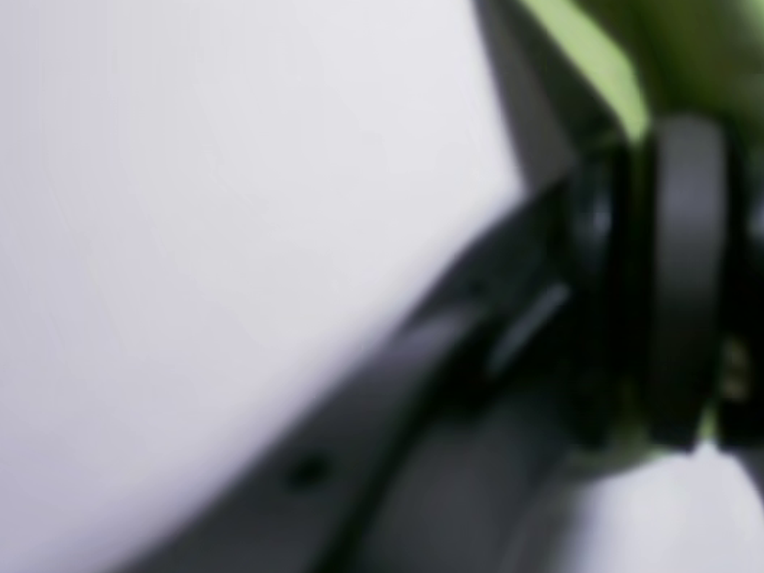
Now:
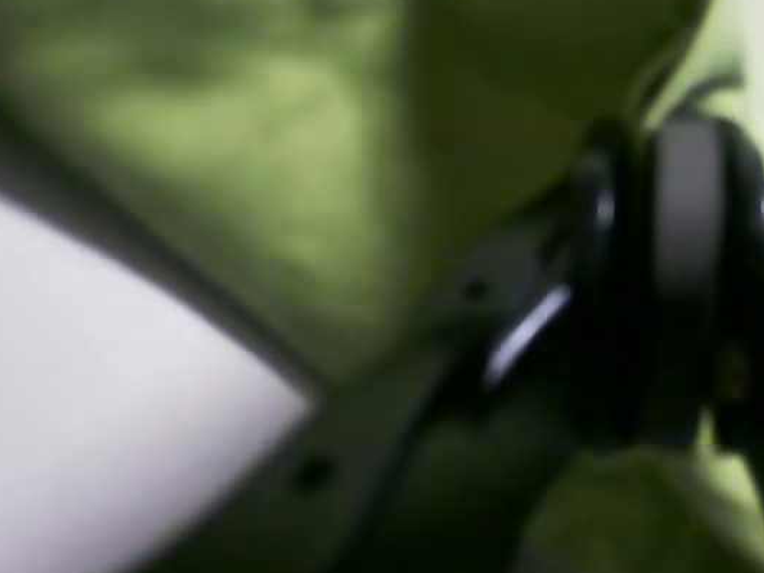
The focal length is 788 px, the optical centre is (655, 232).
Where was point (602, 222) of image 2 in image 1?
on the gripper
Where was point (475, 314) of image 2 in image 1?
on the gripper
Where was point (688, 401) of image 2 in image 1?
on the gripper
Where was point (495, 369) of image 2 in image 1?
on the gripper
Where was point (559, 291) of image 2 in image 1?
on the gripper
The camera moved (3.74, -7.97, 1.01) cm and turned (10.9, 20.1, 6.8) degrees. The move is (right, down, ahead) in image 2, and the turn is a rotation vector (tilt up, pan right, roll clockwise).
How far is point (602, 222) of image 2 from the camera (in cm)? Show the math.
Same point in image 1: it moves with the camera, so can't triangulate
Depth by eye ~ 9.6 cm
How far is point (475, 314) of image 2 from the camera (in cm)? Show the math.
Same point in image 1: it moves with the camera, so can't triangulate
Depth by eye ~ 8.2 cm
